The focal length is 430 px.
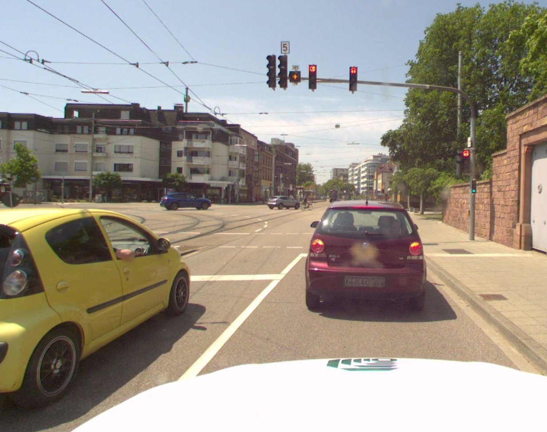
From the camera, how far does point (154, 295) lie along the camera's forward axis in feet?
17.2

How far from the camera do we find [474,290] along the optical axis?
6159 mm

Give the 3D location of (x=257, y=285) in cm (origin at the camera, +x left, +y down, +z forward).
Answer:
(19, 113, 740)

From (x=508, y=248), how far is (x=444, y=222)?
10823mm

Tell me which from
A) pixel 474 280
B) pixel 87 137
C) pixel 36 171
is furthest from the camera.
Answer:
pixel 87 137

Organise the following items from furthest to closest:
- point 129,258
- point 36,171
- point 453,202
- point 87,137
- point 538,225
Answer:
point 87,137
point 36,171
point 453,202
point 538,225
point 129,258

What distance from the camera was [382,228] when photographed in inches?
228

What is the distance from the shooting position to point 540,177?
10.2m

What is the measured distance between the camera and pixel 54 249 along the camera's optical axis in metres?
3.86

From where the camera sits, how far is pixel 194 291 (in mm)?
6523

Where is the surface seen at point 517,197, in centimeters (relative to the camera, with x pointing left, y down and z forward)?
(-692, -50, 1114)

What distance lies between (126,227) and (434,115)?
24758mm

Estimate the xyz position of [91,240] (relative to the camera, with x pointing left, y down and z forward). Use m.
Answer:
(1.60, 0.21, 4.38)

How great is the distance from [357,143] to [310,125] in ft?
54.4

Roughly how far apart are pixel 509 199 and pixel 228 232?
10894mm

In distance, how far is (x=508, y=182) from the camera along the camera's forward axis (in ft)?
38.9

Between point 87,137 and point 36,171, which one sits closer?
point 36,171

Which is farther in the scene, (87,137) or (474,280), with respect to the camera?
(87,137)

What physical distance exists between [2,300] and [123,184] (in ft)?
232

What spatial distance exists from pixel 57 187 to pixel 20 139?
319 inches

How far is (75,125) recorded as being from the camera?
7160 cm

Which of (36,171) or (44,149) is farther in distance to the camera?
(44,149)

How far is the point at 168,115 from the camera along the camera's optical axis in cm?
7630
